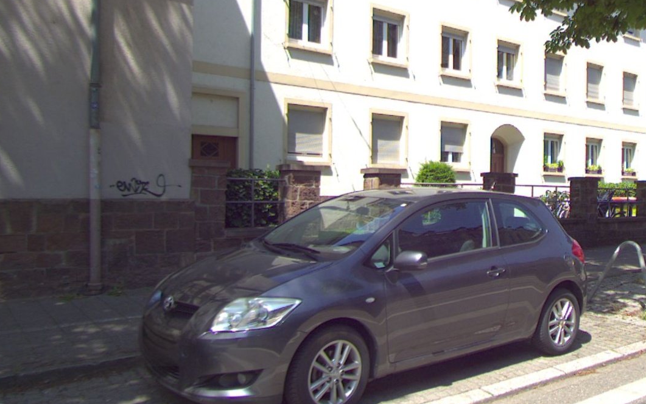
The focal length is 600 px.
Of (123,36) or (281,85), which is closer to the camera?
(123,36)

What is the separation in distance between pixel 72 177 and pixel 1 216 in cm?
83

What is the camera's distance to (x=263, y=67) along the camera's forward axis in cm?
1573

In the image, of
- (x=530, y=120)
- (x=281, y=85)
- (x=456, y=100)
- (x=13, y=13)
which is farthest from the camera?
(x=530, y=120)

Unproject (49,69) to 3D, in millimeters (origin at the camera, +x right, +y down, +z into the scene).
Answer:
(-3172, -1517, 7679)

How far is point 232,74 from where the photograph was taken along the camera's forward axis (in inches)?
602

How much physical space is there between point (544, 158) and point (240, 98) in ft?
39.5

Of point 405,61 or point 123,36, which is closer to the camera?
point 123,36

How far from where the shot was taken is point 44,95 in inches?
302

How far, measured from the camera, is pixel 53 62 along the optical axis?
7.70 m

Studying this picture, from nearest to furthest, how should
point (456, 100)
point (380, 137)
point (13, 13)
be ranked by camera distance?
point (13, 13) < point (380, 137) < point (456, 100)

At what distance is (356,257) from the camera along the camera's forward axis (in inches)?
169

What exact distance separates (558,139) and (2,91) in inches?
773

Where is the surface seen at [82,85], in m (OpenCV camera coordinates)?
(-2.88, -1.37, 7.87)

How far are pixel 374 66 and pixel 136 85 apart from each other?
1036 centimetres

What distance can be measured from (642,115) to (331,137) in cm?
1645

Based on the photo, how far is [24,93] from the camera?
24.8ft

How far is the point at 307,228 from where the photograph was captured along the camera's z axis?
5.58m

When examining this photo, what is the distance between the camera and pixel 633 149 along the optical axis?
82.8 feet

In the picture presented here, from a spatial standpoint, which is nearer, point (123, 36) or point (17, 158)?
point (17, 158)

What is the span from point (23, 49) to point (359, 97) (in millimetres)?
10789

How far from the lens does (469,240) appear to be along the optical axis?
5126mm

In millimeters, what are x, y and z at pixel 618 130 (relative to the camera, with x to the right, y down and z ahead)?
(12654, -2954, 24276)
